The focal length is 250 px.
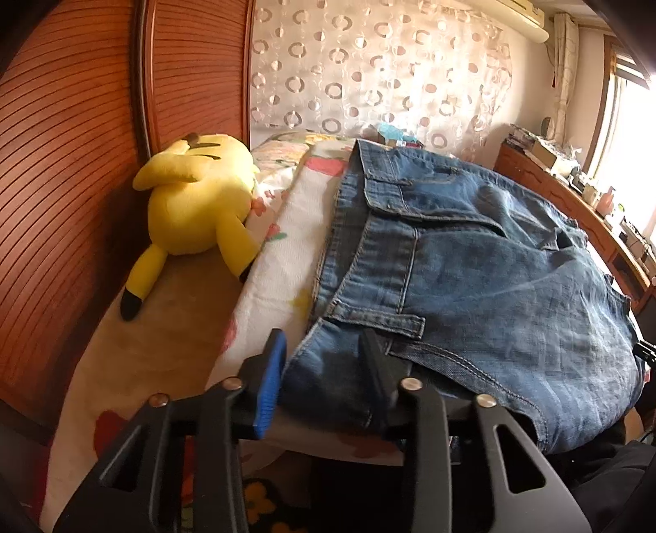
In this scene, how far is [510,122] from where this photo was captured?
4.899ft

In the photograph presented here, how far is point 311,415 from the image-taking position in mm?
110

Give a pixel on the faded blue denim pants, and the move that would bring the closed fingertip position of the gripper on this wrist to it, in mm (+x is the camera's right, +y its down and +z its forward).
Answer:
(472, 279), offset (110, -33, 33)

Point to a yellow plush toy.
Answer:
(197, 205)

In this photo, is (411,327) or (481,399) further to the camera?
(411,327)

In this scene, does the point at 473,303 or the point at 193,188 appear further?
the point at 193,188

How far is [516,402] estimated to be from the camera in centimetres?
9.6

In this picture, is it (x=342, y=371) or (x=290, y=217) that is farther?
(x=290, y=217)

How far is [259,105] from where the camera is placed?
5.677 feet

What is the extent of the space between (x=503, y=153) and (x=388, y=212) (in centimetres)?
243.3

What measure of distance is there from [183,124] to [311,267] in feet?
2.42

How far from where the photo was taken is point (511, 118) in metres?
1.46

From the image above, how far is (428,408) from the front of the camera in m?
0.06

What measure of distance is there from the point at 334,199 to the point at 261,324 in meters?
0.16

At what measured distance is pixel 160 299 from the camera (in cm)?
39.9

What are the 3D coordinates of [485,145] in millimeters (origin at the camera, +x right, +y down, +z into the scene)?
(1467, -1181, 1716)

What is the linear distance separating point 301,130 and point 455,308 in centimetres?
217.8

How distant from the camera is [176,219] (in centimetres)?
38.5

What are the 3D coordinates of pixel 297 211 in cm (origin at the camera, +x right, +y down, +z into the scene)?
(-2.3, -6.1, 23.1)
